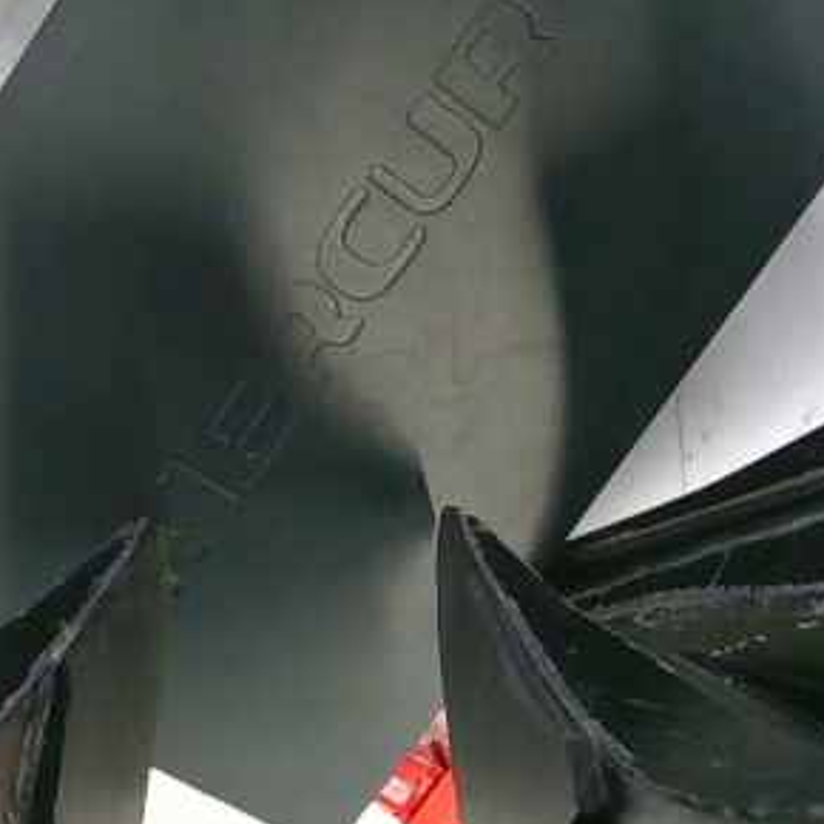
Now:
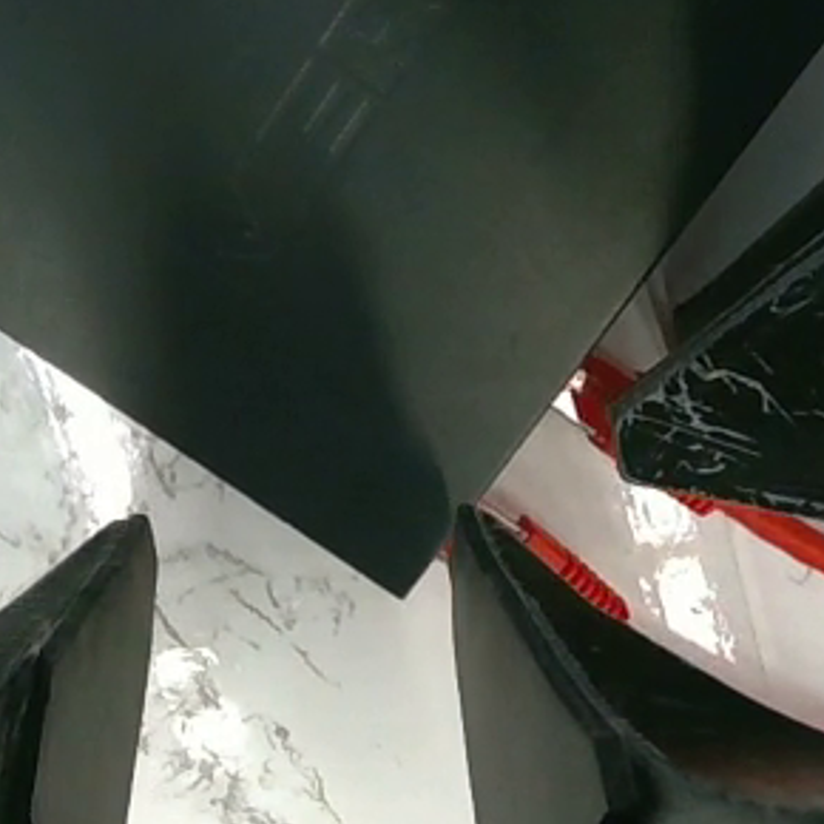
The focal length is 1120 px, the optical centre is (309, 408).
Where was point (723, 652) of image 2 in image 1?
hidden
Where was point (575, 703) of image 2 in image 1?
on the gripper
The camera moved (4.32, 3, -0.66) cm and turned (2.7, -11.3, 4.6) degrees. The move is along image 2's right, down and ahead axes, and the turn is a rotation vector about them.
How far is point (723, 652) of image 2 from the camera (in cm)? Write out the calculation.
In image 1: hidden, so can't triangulate
Depth ≈ 19.5 cm
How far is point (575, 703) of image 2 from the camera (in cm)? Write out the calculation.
In image 1: it moves with the camera, so can't triangulate
Depth ≈ 8.7 cm
